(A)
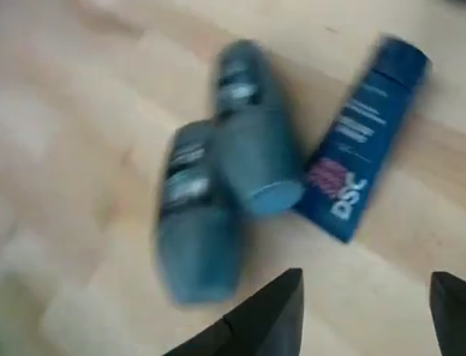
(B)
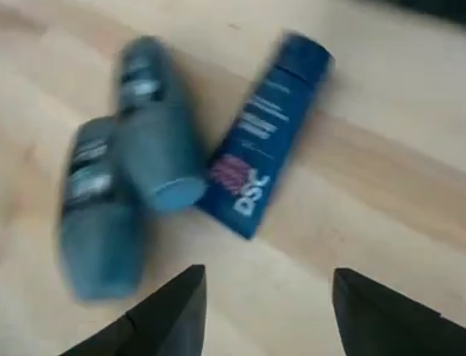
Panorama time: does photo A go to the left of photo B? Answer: yes
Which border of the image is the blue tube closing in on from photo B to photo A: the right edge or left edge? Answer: right edge
